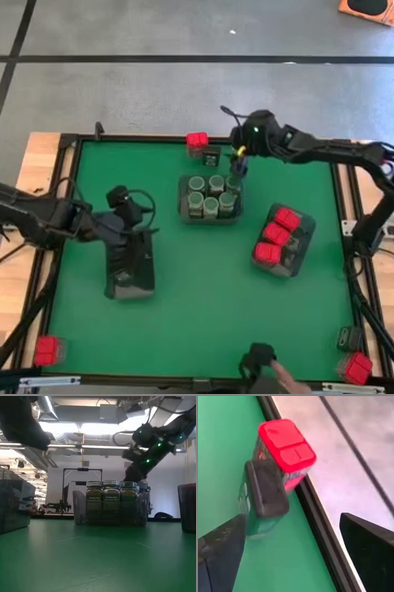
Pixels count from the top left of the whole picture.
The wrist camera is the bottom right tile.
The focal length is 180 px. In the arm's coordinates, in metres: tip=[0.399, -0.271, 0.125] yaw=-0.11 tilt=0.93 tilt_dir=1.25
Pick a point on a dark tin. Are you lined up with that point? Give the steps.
Dark tin: at (263, 494)
Where the gripper would land, going straight down: (254, 560)
Gap right in the picture ≈ -0.011 m (as if seen from straight overhead; perspective puts the point's pixel right of the landing spot)
Gap up in the picture ≈ 0.041 m
Picture right, in the arm's axes = (cos(yaw), sin(yaw)) = (cos(-0.11), sin(-0.11)) = (0.994, -0.110)
Picture up, in the arm's axes = (-sin(yaw), cos(yaw)) = (0.110, 0.994)
Move = gap right * picture right + gap up * picture up = -0.011 * (0.994, -0.110) + 0.041 * (0.110, 0.994) = (-0.006, 0.042) m
Target = tip + move = (0.399, -0.271) + (-0.006, 0.042) = (0.393, -0.229) m
Distance to move = sqrt((-0.006)^2 + 0.042^2) = 0.042 m
Lined up (within 0.02 m)? 0.042 >= 0.02, so no
